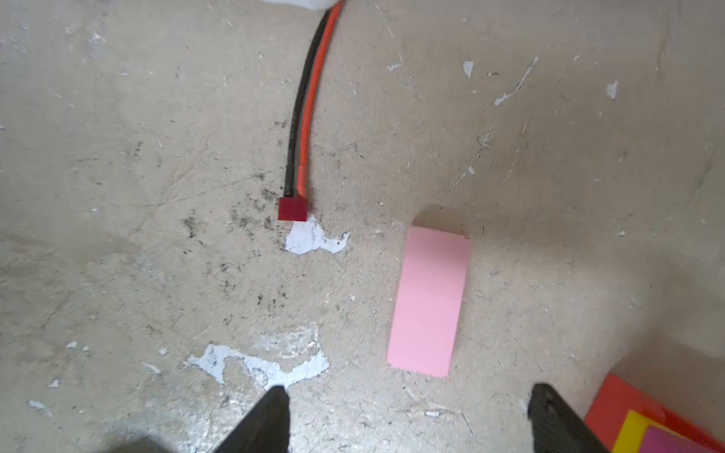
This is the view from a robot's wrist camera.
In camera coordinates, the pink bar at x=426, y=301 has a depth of 16 centimeters.
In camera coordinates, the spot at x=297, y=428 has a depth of 19 centimeters.
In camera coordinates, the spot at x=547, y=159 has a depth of 17 centimeters.
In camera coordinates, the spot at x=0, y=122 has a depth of 21 centimeters.
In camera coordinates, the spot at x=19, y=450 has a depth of 21 centimeters.
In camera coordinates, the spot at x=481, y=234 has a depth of 17 centimeters.
